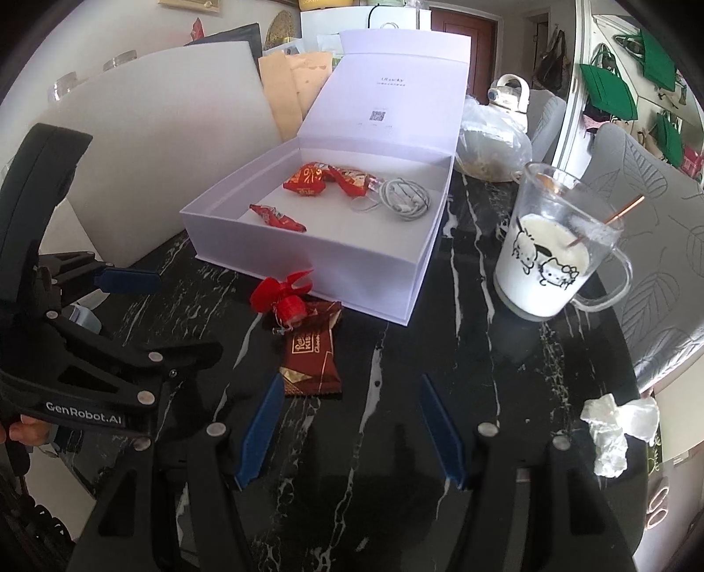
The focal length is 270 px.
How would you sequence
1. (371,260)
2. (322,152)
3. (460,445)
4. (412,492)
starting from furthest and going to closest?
(322,152), (371,260), (412,492), (460,445)

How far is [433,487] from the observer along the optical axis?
124mm

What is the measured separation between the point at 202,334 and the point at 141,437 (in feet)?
0.476

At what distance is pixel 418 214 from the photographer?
27.5 centimetres

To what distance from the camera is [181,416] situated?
0.493ft

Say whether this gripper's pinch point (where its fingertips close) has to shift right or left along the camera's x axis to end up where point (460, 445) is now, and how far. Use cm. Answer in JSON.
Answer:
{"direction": "right", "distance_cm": 3.3}

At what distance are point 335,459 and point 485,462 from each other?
0.333ft

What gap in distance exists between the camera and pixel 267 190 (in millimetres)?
322

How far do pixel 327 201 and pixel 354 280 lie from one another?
0.534 feet

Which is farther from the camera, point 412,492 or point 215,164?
point 215,164

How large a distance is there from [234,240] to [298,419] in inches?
5.89

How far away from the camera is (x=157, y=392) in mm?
84

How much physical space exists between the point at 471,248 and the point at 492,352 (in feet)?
0.399

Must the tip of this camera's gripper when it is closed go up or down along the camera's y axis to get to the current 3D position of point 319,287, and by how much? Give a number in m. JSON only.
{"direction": "up", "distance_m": 0.050}

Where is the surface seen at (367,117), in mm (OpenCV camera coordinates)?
(24, -258, 309)

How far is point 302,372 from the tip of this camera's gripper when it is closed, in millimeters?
48

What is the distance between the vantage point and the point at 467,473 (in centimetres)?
6.1

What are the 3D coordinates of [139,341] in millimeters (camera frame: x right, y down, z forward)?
(-191, 34, 190)

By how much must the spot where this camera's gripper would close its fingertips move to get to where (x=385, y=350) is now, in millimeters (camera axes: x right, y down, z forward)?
(23, -5, 55)

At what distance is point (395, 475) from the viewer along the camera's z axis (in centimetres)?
13.0

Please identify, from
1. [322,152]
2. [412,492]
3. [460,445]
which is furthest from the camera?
[322,152]

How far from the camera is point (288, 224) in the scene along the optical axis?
0.258 metres

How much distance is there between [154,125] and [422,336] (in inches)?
14.33

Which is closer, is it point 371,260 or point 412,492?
point 412,492

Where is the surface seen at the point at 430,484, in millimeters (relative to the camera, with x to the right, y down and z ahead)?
(46, 103, 125)

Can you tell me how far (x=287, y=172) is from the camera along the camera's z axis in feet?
1.137

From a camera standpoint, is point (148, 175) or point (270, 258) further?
point (148, 175)
